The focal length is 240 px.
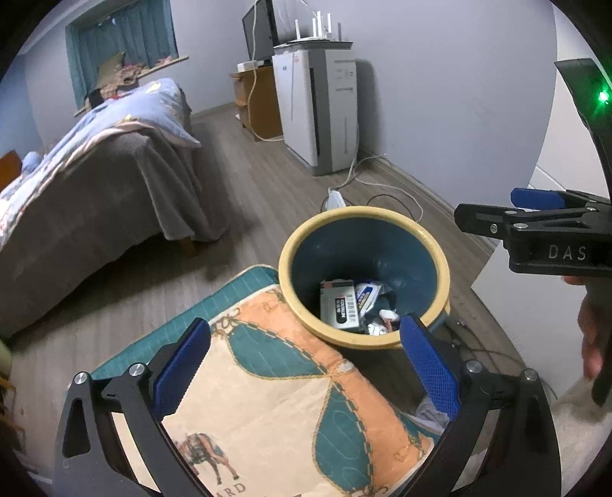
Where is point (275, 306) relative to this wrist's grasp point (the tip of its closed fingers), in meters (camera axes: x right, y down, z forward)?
(-0.044, 0.041, 0.197)

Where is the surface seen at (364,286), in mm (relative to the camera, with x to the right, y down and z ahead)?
(123, 71, 489)

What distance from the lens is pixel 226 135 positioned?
1.610 meters

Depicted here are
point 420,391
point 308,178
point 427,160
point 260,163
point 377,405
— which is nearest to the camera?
point 377,405

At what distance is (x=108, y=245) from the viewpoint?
55.0 cm

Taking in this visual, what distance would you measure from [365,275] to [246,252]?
1.299ft

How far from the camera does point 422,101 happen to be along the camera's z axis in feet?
1.953

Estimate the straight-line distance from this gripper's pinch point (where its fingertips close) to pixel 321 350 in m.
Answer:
0.175

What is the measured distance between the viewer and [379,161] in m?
0.959

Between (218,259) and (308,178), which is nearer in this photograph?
(218,259)

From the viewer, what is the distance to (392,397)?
16.39 inches

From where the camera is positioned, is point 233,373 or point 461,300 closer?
point 233,373

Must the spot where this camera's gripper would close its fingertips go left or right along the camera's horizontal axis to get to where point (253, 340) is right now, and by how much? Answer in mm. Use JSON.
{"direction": "left", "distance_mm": 72}

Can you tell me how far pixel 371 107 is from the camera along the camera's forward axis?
2.761 ft

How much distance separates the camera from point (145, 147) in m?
0.455

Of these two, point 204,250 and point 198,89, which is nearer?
point 204,250

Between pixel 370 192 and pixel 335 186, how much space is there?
14.7cm

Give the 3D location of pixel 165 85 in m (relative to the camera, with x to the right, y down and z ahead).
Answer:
(-0.914, -1.087, 1.028)

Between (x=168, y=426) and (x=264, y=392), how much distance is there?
0.156 meters

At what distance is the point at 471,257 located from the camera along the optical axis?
637 millimetres

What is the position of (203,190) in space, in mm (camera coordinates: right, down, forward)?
(-501, -301, 1042)

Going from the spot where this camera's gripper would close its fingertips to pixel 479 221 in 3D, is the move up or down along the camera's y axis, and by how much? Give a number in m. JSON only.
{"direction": "up", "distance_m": 0.053}

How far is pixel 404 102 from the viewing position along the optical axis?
667 mm

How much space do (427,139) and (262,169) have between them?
78.3cm

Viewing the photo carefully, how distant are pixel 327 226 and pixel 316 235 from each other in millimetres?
26

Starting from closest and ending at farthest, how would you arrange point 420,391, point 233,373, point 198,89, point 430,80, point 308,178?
point 233,373 → point 420,391 → point 430,80 → point 308,178 → point 198,89

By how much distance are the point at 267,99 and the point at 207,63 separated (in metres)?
1.785
